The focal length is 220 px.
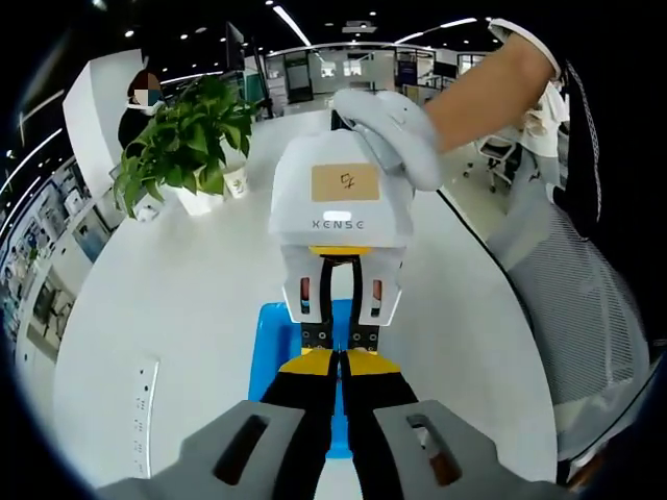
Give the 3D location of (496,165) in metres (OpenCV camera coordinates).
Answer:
(1.652, -0.898, 1.716)

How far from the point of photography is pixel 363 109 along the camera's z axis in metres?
0.079

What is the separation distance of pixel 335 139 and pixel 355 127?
1.2 centimetres

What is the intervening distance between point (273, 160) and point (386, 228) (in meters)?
0.726

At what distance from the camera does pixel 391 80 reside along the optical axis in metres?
3.886

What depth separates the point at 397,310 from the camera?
0.279m

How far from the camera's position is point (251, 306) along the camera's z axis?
0.988 feet

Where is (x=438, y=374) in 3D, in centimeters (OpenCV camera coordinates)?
(11.9, 14.5, 21.0)

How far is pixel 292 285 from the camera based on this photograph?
0.155m

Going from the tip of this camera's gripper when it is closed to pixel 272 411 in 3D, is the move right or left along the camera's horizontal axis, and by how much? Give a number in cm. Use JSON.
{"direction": "left", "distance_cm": 2.3}

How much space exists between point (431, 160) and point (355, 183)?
0.035 metres

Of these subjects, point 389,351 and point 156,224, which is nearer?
point 389,351

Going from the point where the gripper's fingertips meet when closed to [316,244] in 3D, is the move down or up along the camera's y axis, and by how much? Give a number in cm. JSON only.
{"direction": "up", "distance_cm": 6.1}

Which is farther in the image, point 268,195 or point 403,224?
point 268,195

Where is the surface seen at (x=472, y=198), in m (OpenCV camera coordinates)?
(1.244, -0.490, 1.711)

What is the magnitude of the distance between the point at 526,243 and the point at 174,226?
814 mm

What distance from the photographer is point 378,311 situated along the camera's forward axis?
5.98 inches

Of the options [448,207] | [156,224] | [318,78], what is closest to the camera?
[448,207]

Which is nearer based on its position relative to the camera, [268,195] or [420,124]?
[420,124]

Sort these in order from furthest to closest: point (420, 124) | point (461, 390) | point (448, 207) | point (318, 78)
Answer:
point (318, 78) > point (448, 207) > point (461, 390) > point (420, 124)

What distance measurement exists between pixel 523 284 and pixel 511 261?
0.176ft

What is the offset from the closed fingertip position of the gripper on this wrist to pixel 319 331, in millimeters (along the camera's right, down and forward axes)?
(-17, 1, 41)

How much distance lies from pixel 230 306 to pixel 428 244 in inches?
13.40

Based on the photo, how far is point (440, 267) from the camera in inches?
12.67

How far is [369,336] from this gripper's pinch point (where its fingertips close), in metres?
0.042

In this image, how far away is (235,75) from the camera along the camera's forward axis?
3.648 meters

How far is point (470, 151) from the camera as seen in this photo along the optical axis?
253.0 cm
